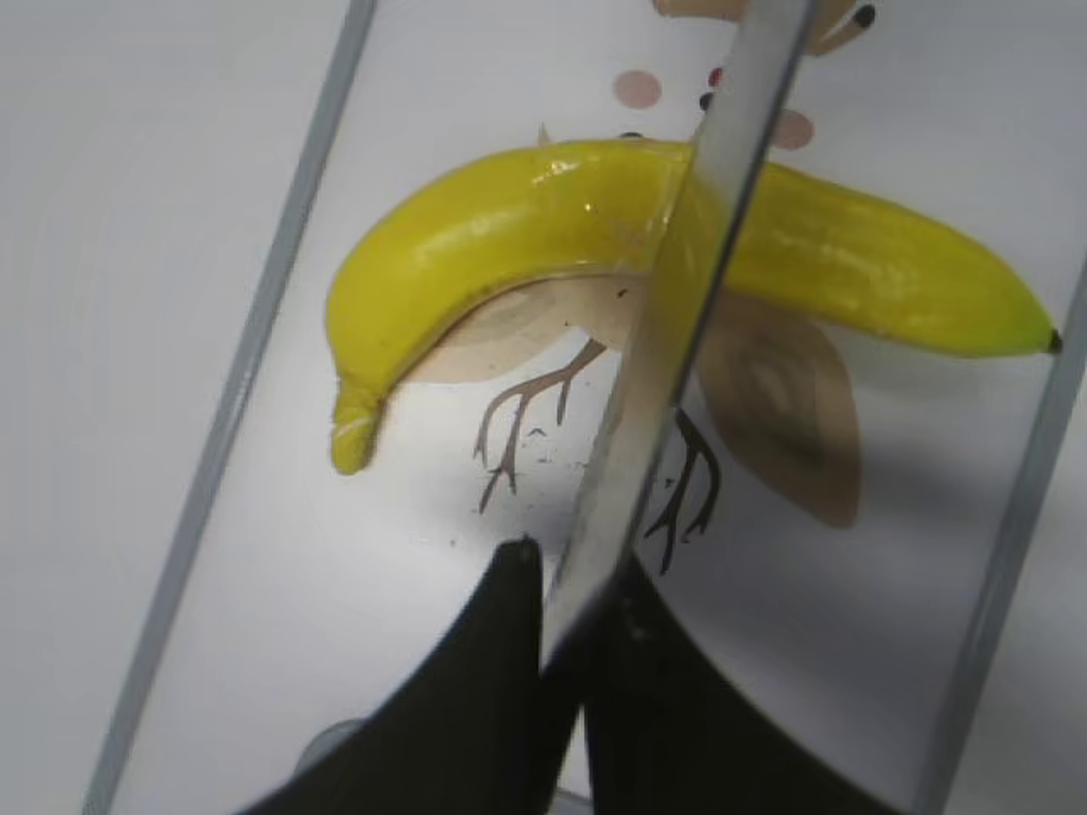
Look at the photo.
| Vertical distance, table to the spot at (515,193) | 35 mm |
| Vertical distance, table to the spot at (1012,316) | 31 mm |
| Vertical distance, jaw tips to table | 122 mm |
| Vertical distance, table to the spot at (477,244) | 35 mm |
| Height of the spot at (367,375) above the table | 24 mm |
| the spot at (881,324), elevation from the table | 29 mm |
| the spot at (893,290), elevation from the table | 32 mm |
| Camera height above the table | 242 mm |
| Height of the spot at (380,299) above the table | 31 mm |
